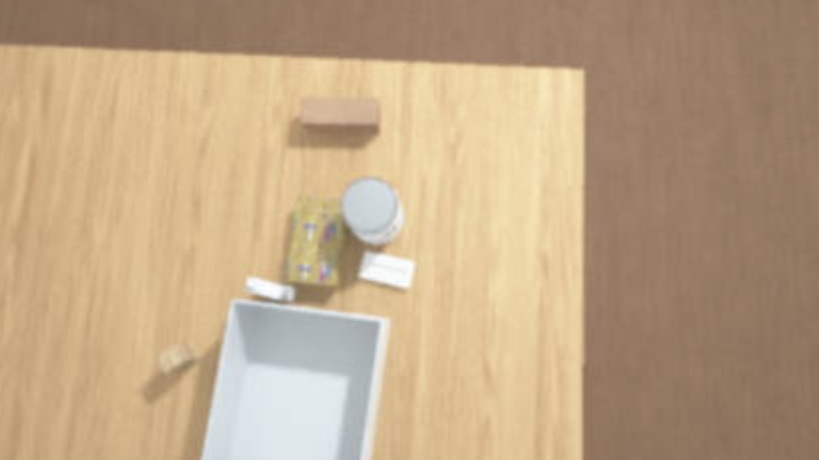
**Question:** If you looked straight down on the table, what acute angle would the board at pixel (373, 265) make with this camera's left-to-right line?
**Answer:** Approx. 14 deg.

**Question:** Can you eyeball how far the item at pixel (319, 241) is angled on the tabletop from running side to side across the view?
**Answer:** Approx. 84 deg.

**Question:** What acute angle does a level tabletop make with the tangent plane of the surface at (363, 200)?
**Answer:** Approx. 0 deg.

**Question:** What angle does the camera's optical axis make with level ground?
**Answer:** Approx. 81 deg.

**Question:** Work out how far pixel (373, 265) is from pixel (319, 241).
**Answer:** Approx. 8 cm.

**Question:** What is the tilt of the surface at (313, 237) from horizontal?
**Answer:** Approx. 0 deg.

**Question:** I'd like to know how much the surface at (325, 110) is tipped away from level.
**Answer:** Approx. 0 deg.

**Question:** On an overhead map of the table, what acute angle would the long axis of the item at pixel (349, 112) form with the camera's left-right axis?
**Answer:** Approx. 1 deg.

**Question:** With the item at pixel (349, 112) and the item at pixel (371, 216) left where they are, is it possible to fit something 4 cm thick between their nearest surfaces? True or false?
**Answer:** True.

